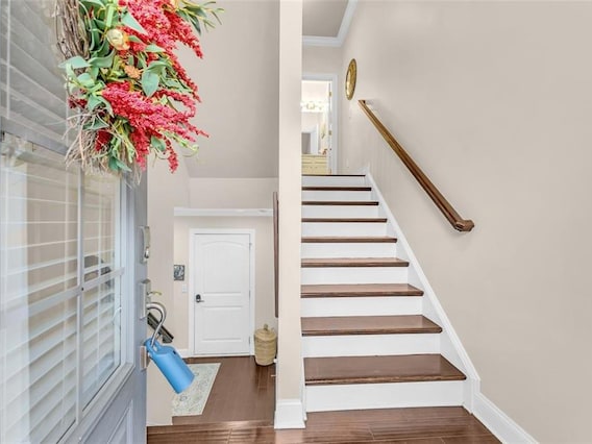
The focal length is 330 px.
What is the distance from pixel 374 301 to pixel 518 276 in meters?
0.97

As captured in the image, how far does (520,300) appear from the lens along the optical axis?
1.52 meters

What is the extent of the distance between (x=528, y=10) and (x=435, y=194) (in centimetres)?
101

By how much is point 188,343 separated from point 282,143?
13.1 ft

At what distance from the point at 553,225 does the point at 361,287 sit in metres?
1.32

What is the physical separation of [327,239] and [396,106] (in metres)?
1.43

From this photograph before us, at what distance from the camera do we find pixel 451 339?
2.00m

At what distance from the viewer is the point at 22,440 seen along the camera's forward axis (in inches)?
27.0

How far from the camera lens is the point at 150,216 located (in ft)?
8.24

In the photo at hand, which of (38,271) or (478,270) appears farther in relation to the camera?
(478,270)

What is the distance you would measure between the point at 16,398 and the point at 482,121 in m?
2.12

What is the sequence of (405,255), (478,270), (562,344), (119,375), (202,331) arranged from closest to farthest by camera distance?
(119,375) < (562,344) < (478,270) < (405,255) < (202,331)

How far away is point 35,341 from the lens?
2.35 ft

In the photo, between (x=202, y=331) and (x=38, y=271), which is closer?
(x=38, y=271)

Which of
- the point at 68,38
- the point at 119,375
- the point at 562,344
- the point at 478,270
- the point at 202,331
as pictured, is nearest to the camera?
the point at 68,38

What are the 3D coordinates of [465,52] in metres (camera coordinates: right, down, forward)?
(0.99, -0.99, 1.95)

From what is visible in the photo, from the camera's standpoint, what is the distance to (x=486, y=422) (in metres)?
1.70

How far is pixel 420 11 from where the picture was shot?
2.55 metres

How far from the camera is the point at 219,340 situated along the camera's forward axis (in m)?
4.92

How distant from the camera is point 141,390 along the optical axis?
1.23m

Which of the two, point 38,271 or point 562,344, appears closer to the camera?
point 38,271

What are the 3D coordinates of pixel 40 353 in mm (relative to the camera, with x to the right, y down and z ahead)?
(-557, 287, 733)

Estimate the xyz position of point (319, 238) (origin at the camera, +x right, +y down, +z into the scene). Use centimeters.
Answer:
(19, 13, 277)
